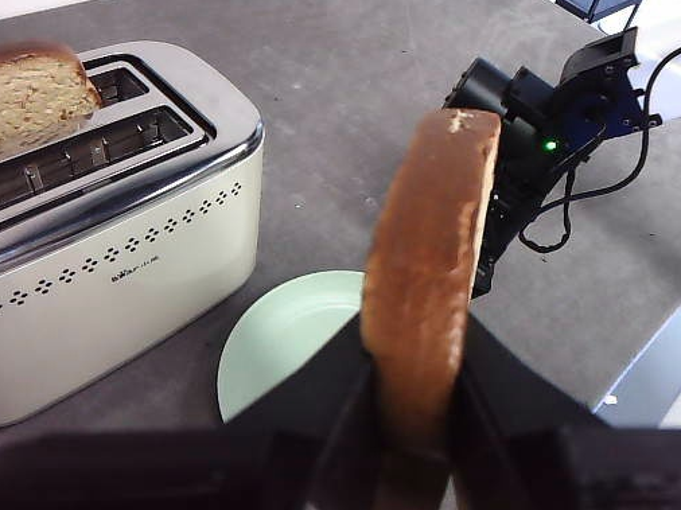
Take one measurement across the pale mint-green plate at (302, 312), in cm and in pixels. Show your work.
True size ≈ 15.4 cm
Opposite edges: (218, 391), (345, 270)
Size in pixels = √((345 - 218)² + (391 - 270)²) = 175 px
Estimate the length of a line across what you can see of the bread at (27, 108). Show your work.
True size ≈ 6.3 cm
Opposite edges: (4, 46), (41, 144)
Size in pixels = √((41 - 4)² + (144 - 46)²) = 105 px
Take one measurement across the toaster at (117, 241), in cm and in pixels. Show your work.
True size ≈ 24.1 cm
Opposite edges: (117, 45), (117, 366)
Size in pixels = 366 - 45 = 321 px
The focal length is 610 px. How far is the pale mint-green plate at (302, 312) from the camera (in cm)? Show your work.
Distance from the camera = focal length · true size / size in pixels = 610 · 15.4 / 175 = 53.7 cm
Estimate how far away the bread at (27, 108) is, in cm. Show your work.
Distance from the camera = focal length · true size / size in pixels = 610 · 6.3 / 105 = 36.6 cm
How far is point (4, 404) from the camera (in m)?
0.404
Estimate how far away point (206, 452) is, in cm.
5.5
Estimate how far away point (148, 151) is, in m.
0.392
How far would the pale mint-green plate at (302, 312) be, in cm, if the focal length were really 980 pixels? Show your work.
Distance from the camera = focal length · true size / size in pixels = 980 · 15.4 / 175 = 86.2 cm
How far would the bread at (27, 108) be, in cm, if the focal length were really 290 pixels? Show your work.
Distance from the camera = focal length · true size / size in pixels = 290 · 6.3 / 105 = 17.4 cm
